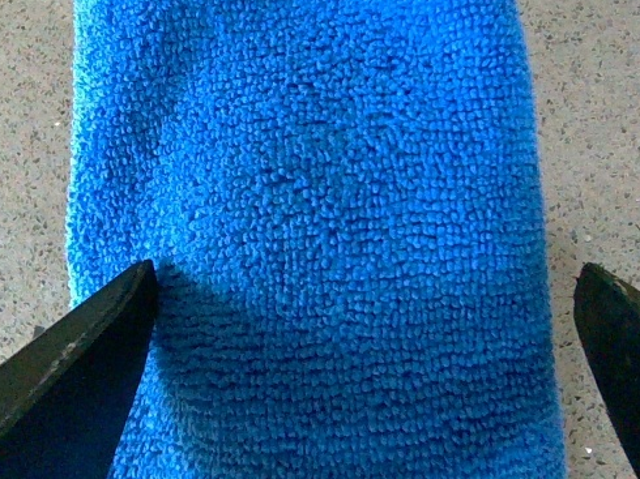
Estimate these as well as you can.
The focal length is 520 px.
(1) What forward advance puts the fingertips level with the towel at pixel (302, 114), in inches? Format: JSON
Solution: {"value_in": 0.4}
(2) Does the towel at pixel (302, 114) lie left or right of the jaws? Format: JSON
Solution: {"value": "left"}
